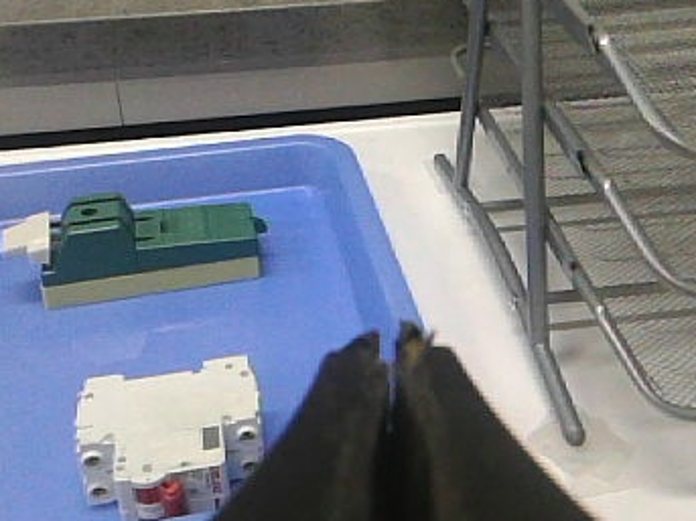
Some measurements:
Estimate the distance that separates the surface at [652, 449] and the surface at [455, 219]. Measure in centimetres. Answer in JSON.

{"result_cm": 21.6}

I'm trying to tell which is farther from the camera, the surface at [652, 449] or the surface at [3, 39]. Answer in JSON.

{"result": "surface at [3, 39]"}

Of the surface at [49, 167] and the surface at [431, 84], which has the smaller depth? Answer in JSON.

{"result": "surface at [49, 167]"}

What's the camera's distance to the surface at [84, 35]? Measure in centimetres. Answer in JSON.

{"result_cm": 69.0}

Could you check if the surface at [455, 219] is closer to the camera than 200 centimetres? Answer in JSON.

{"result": true}

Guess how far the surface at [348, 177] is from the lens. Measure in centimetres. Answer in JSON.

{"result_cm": 62.0}

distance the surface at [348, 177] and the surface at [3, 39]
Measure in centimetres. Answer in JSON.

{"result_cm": 26.4}

